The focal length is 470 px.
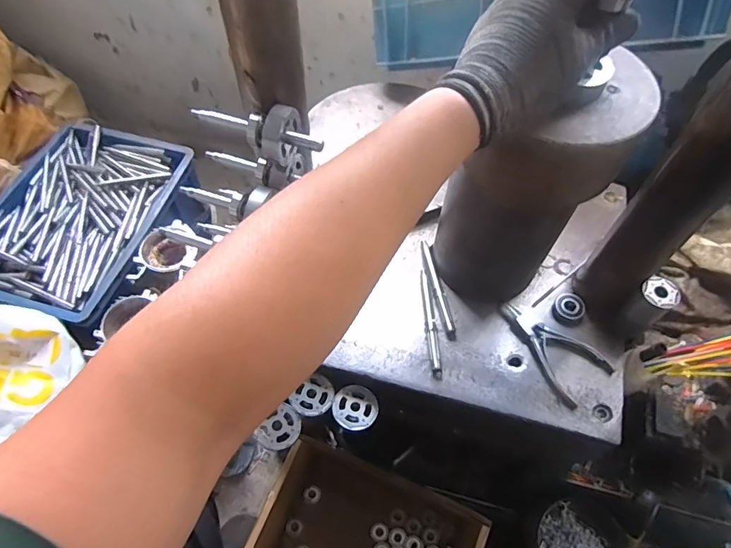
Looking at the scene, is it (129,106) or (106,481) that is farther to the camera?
(129,106)

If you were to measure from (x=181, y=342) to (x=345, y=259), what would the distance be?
0.312 feet

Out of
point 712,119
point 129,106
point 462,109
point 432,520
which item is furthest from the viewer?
point 129,106

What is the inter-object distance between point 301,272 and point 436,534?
709mm

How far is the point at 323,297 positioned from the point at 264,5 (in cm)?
27.2

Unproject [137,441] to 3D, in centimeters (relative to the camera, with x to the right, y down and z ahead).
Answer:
(-9.9, 7.3, 19.5)

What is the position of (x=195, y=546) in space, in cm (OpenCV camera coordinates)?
(-18.3, 29.5, 47.5)

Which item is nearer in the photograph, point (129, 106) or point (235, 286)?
point (235, 286)

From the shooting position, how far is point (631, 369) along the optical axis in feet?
1.91

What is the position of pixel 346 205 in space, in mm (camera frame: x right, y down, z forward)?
(-11, -36, 264)

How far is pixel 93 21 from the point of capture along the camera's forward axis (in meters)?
1.17

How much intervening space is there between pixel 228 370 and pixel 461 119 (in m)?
0.21

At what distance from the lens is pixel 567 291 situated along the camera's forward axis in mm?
582

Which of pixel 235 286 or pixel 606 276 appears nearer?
pixel 235 286

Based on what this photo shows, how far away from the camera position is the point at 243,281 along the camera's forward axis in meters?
0.23

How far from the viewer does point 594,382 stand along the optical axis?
0.52 meters

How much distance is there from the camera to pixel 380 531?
2.568 feet

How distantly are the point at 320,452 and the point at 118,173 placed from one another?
2.144ft

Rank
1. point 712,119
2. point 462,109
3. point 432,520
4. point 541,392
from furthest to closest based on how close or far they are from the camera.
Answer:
point 432,520 → point 541,392 → point 712,119 → point 462,109

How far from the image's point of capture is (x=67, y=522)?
17.5cm

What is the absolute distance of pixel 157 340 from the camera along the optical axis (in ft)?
0.68

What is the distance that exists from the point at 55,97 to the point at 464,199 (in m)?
1.11

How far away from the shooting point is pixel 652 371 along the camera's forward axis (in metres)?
0.57
